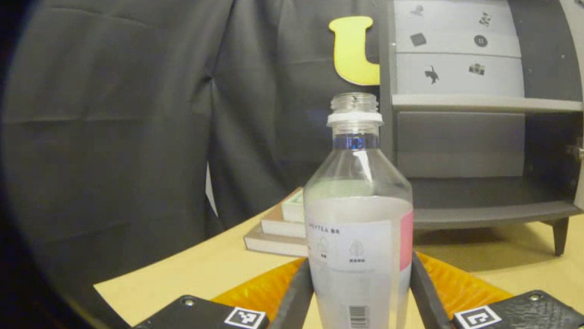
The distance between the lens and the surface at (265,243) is 0.504m.
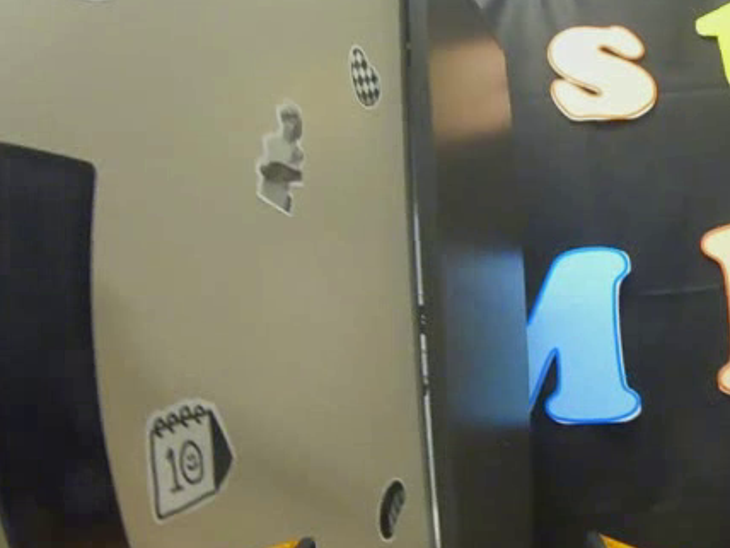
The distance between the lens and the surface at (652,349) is 0.718m.
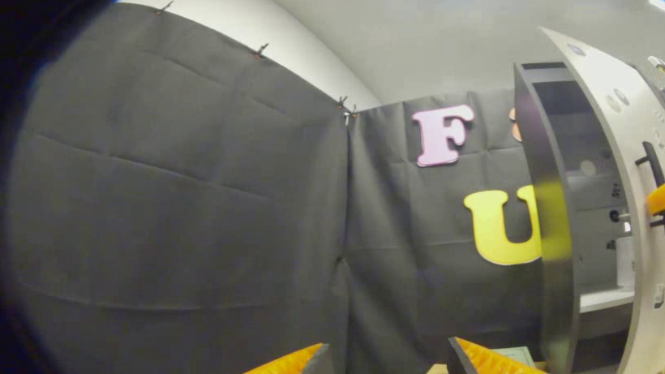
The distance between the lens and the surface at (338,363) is 0.760m.
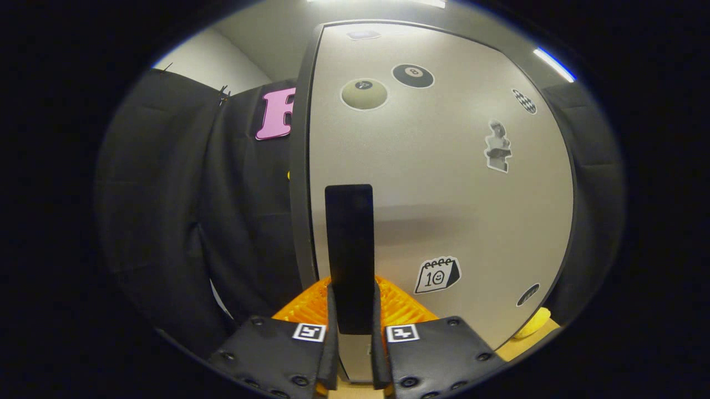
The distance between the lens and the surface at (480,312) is 0.139m.
